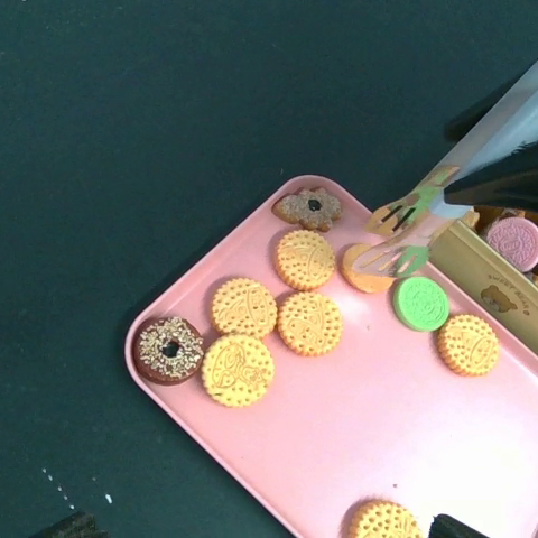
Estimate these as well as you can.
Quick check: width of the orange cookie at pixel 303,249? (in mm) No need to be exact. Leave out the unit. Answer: 46
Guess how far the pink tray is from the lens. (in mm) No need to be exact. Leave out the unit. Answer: 334
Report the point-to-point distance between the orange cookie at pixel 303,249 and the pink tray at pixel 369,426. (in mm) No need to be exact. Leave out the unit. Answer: 134
